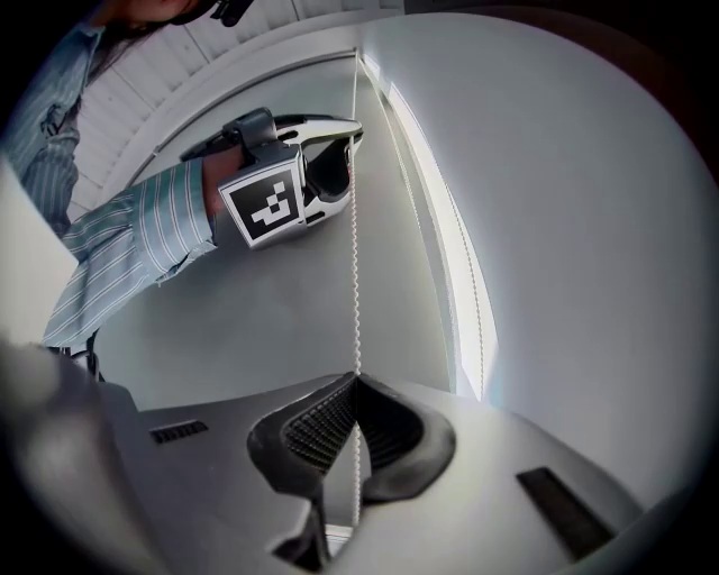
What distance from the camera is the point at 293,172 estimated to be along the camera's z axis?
86 mm

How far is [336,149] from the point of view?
0.455ft

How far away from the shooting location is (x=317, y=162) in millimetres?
139

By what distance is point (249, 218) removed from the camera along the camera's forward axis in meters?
0.093

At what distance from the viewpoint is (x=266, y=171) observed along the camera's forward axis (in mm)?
77

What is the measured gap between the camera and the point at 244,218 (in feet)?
0.297

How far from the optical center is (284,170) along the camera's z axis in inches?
3.22
